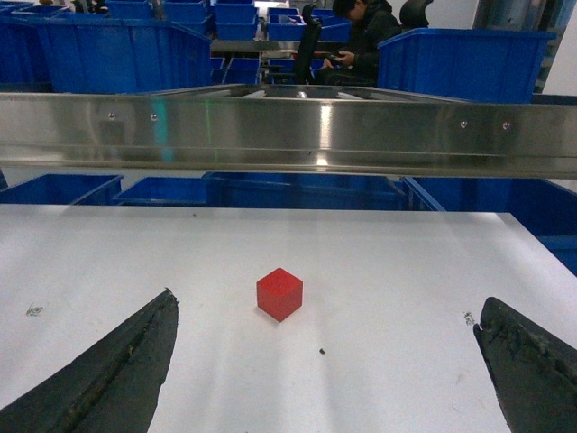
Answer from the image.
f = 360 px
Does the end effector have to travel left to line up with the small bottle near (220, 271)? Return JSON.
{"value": null}
Tell me whether the block near (279, 293) sits left of the fingers. Return JSON.
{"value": true}
